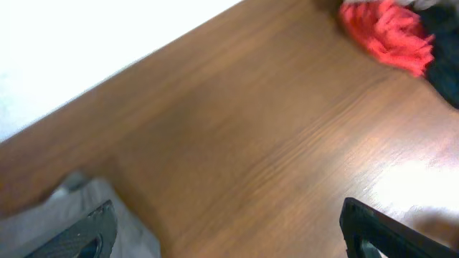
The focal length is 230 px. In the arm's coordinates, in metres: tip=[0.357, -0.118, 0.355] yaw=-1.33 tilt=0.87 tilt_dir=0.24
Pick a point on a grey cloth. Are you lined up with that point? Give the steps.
Grey cloth: pixel (31, 228)
Where the gripper would land if it went straight down: (228, 227)
Error right in the image ≈ -0.315 m
Error up in the image ≈ -0.006 m
Image right, in the arm's axes = (cos(yaw), sin(yaw)) = (cos(-1.33), sin(-1.33)) = (0.238, -0.971)
Image up, in the arm's axes = (-sin(yaw), cos(yaw)) = (0.971, 0.238)
Move = error right * image right + error up * image up = -0.315 * (0.238, -0.971) + (-0.006) * (0.971, 0.238) = (-0.081, 0.304) m
Goal = tip + move = (0.357, -0.118) + (-0.081, 0.304) = (0.276, 0.186) m
Length of the move = sqrt((-0.081)^2 + 0.304^2) = 0.315 m
Lined up (within 0.02 m)? 0.315 >= 0.02, so no
